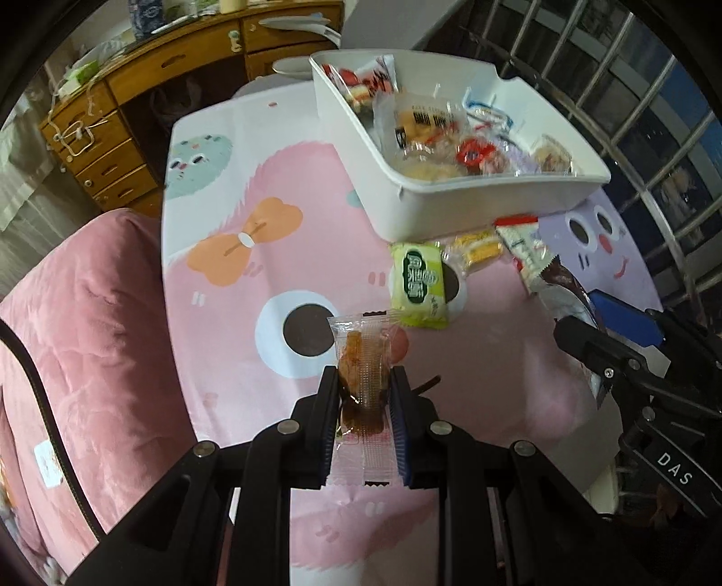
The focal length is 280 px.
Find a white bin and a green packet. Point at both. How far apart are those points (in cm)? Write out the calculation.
White bin: at (404, 208), depth ≈ 17.9 cm
Green packet: at (417, 294), depth ≈ 20.6 cm
Offset in the image plane ≈ 5.9 cm
Depth offset = 20.6 - 17.9 = 2.7 cm
Straight-line distance = √(offset in the image plane² + depth offset²) = √(5.9² + 2.7²) = 6.5 cm
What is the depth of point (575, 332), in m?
0.11
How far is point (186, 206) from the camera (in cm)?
23.7
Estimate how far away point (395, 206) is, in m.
0.18
